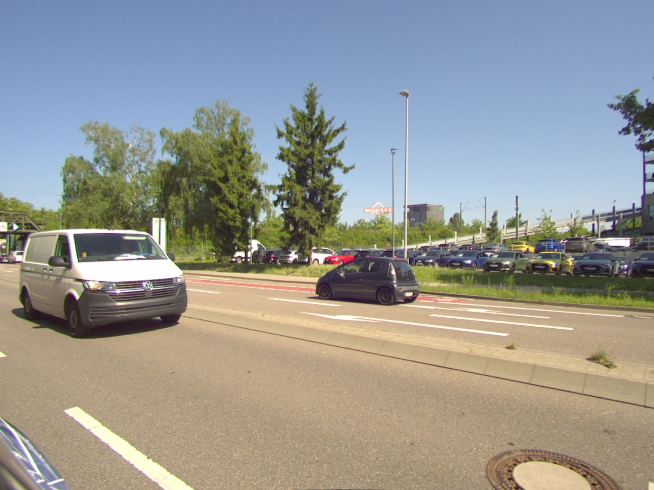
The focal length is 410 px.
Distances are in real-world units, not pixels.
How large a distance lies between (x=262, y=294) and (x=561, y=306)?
34.3ft

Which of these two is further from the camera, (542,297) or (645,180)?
(645,180)

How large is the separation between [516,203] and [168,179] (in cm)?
3990

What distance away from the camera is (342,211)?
30957 millimetres

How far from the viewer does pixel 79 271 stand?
804cm

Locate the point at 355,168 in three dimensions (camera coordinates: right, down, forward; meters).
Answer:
(2.09, -5.46, 29.65)

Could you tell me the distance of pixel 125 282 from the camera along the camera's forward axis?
843cm

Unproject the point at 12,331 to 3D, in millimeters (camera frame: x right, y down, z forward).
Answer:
(-5930, 1588, 7988)

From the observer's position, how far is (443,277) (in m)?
12.1

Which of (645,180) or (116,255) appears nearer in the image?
(116,255)

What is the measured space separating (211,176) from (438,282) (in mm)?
28276

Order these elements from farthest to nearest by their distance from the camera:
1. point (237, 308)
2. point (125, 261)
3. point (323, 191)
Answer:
point (323, 191), point (237, 308), point (125, 261)

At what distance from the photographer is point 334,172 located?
29877 mm

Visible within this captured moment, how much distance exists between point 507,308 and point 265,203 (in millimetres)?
33071

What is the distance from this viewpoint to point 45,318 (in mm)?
9535

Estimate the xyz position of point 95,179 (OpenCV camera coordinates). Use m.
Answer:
(-28.94, -7.96, 52.44)

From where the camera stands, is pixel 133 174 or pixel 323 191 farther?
pixel 133 174

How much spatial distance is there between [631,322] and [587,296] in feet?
17.1

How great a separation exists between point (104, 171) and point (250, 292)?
4535cm

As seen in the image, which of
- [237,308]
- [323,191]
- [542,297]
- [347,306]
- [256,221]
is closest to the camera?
[237,308]

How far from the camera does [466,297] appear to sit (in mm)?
15144

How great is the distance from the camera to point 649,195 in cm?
7352

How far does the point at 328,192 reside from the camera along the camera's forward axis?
28.9 m
